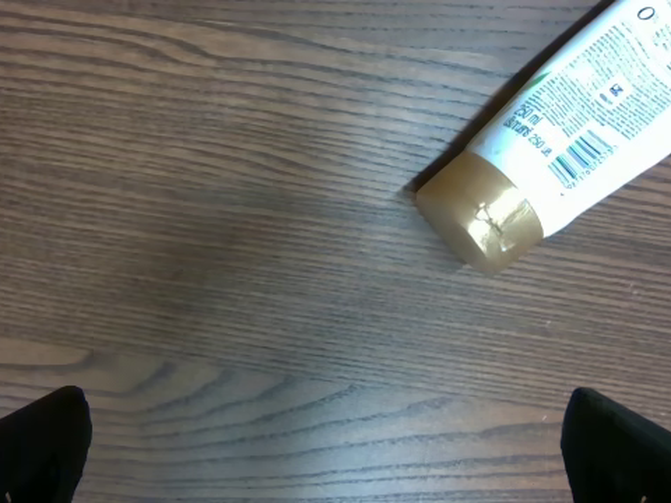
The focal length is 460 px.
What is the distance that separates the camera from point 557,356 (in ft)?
0.76

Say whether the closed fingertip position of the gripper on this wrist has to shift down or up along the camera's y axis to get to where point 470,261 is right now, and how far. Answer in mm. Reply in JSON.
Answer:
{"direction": "up", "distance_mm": 30}

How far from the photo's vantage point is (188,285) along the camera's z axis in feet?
0.73

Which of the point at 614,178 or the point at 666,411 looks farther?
the point at 666,411

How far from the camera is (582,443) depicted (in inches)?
3.29

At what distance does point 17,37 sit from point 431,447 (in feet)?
0.93

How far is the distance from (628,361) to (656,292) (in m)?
0.04

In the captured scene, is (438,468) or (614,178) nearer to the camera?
(614,178)

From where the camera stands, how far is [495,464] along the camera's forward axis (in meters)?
0.24

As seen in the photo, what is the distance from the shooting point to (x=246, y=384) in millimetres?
231

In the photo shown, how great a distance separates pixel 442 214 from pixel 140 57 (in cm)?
15.4

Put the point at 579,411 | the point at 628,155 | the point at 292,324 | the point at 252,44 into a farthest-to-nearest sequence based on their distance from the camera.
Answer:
1. the point at 292,324
2. the point at 252,44
3. the point at 628,155
4. the point at 579,411

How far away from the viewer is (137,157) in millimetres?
213

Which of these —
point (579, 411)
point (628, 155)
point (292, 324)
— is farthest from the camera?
point (292, 324)

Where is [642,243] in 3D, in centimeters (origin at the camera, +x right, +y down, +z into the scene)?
(14.7, -0.4, 22.1)

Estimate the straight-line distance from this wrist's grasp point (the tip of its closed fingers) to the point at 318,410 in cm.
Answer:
14.7

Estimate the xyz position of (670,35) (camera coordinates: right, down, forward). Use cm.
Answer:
(12.6, -8.1, 17.4)

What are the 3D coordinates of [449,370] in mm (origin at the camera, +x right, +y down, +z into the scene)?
(57, 60, 231)

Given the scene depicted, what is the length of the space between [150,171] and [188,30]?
0.220 feet

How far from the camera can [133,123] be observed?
210mm

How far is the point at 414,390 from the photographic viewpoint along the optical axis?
9.16 inches

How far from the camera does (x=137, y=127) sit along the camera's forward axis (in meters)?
0.21

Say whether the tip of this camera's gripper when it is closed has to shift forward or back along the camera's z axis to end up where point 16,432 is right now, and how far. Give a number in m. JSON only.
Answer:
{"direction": "back", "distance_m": 0.020}

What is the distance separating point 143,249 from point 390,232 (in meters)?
0.12

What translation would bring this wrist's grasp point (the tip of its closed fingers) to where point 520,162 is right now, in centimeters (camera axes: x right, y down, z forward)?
(7.3, -6.7, 7.5)

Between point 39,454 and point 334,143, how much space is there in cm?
16.8

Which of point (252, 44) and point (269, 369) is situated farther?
point (269, 369)
